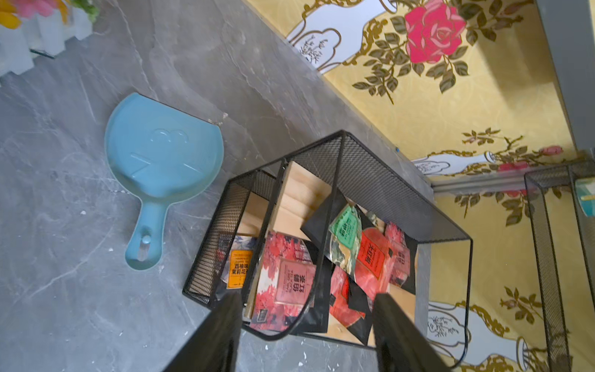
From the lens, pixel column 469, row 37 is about 17.2 in away.
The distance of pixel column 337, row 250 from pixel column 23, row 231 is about 12.8 in.
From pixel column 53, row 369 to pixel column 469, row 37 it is 28.6 in.
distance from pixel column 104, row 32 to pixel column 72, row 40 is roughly 1.4 in
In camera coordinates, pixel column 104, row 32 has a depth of 12.6 in.
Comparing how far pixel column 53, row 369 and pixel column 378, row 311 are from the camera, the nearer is pixel column 378, row 311.
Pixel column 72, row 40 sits 11.8 in from the camera.
